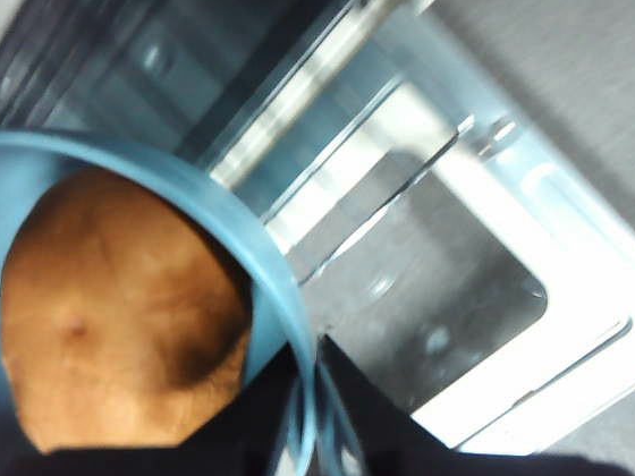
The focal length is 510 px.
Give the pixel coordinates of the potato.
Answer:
(124, 308)

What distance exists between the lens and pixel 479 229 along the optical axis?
0.240 metres

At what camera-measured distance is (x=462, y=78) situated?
193 mm

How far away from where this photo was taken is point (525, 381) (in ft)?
0.677

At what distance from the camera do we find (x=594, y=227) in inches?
7.44

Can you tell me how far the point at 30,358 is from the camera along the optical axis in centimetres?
11.4

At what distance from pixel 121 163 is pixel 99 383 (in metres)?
0.051

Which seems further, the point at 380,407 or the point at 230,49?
the point at 230,49

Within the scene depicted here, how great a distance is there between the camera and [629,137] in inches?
8.55

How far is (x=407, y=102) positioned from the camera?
0.200 metres

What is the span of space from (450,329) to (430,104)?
0.113 metres

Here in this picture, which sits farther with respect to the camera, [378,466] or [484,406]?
[484,406]

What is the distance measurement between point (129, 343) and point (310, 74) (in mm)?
128

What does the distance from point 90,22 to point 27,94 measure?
0.052m

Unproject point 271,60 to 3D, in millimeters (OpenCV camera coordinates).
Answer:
(-19, -74, 215)

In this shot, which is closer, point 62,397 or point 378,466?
point 378,466

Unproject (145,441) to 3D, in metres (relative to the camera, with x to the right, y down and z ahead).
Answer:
(-0.038, 0.046, 0.114)

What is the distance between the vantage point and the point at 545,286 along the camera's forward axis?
0.199 m
